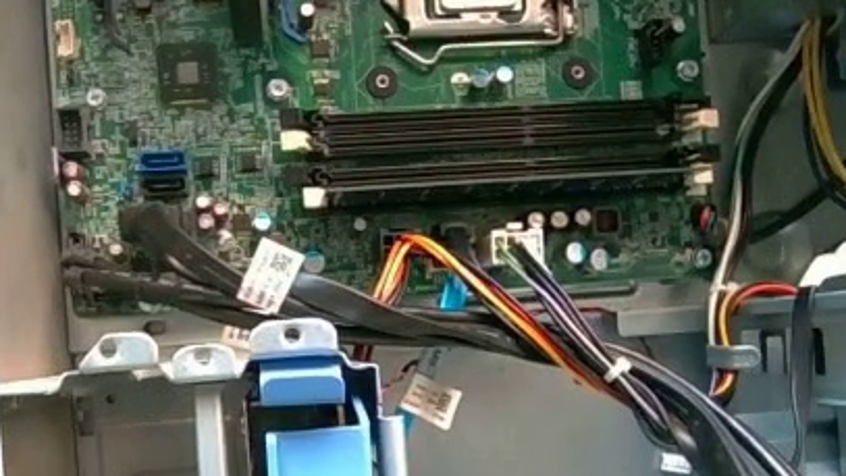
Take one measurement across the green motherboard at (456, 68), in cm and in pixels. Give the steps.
Actual size ≈ 24.2 cm
Edge pixels: (55, 68), (701, 68)
Apparent size = 701 - 55 = 646 px
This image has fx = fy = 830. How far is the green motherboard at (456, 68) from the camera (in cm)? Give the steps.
Depth = focal length * actual size / apparent size = 830 * 24.2 / 646 = 31.1 cm
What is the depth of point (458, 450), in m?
0.328
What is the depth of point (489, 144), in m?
0.298
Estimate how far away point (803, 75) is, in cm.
29.9
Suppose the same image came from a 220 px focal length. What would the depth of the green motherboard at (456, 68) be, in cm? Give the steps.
Depth = focal length * actual size / apparent size = 220 * 24.2 / 646 = 8.2 cm
